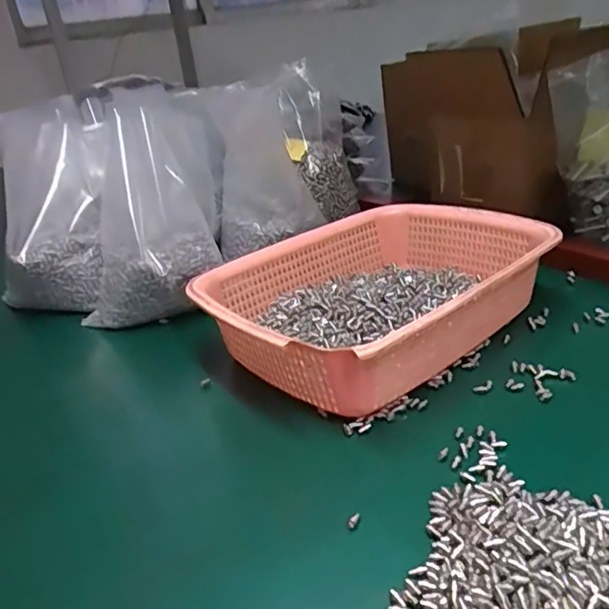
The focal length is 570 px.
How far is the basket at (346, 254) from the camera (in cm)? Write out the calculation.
Edges: (234, 358), (561, 230)
Actual size ≈ 31.1 cm
Size in pixels = √((561 - 234)² + (358 - 230)²) = 351 px
Depth = focal length × actual size / size in pixels = 570 × 31.1 / 351 = 50.5 cm
